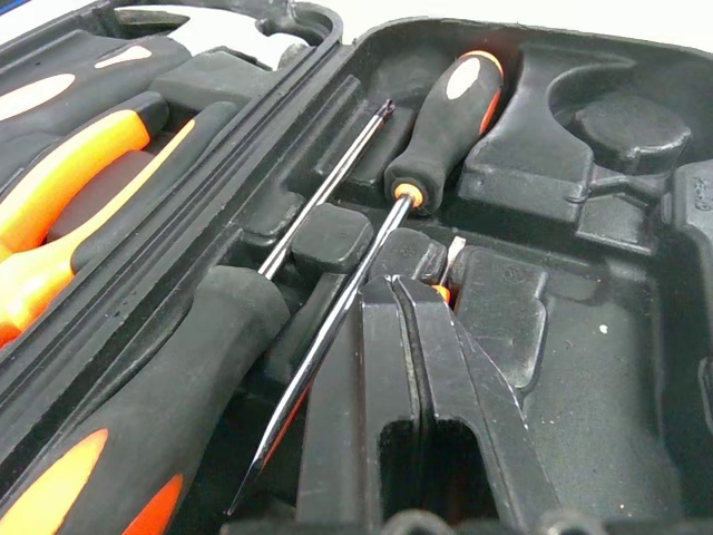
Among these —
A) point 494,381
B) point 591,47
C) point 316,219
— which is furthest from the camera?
point 591,47

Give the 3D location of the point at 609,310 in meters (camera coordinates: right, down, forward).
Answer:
(0.071, 0.012, 0.121)

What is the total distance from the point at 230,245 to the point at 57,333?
4.5cm

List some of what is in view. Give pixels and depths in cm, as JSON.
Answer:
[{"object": "orange-and-black-handled screwdriver", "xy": [445, 124], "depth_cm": 14.5}]

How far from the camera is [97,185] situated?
14.6cm

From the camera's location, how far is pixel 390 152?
154mm

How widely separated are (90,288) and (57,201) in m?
0.054

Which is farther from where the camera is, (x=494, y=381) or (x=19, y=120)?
(x=19, y=120)

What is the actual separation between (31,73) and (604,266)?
238mm

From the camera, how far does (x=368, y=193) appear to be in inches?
5.86

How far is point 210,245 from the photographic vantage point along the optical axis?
119mm

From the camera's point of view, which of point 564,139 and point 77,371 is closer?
point 77,371

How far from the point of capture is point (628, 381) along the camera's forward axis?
0.358 ft

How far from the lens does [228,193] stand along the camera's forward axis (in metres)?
0.124

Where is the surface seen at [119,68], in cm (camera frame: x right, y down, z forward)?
(-9.6, -8.2, 17.8)

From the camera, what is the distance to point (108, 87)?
0.171 metres

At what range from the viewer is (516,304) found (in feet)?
0.332
